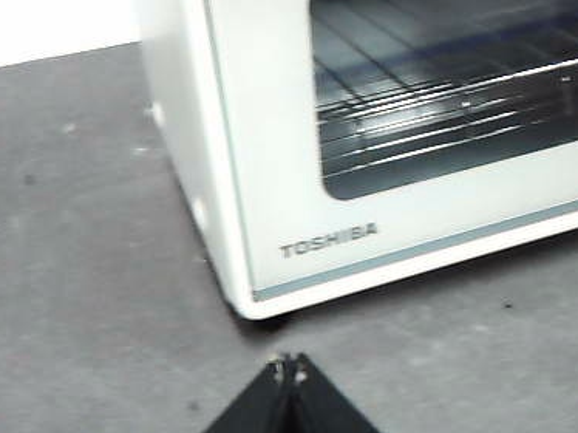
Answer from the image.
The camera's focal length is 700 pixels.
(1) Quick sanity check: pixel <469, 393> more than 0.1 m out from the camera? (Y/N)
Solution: Y
